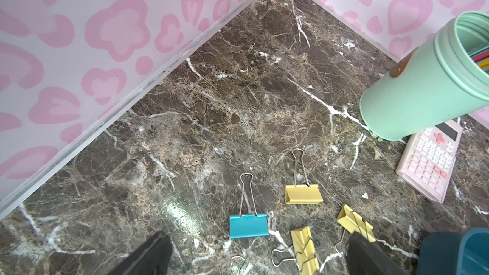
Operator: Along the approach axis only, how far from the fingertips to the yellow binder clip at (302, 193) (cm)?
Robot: 14.0 centimeters.
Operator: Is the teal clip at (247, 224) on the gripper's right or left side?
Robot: Pretty sure it's left.
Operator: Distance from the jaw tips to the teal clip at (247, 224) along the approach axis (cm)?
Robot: The teal clip at (247, 224) is 10.5 centimeters ahead.
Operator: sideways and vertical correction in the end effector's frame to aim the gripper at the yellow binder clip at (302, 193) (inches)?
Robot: Shift 2.6 inches right and 4.0 inches down.
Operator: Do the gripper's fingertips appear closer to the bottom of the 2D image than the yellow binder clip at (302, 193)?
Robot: Yes.
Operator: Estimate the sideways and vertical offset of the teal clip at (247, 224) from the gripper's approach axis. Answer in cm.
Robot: You'd move 1.2 centimeters left and 11.8 centimeters down.
